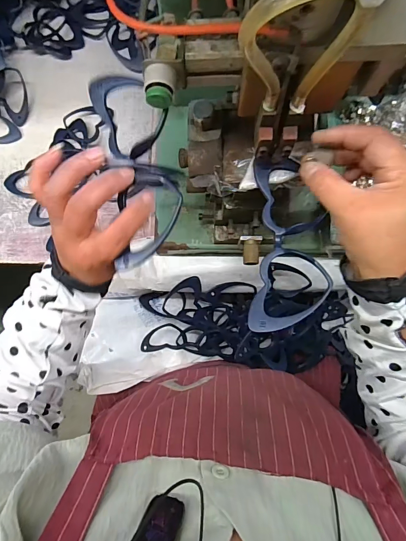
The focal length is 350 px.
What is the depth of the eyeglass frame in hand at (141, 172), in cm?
26.2
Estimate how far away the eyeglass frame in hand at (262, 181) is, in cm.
28.3
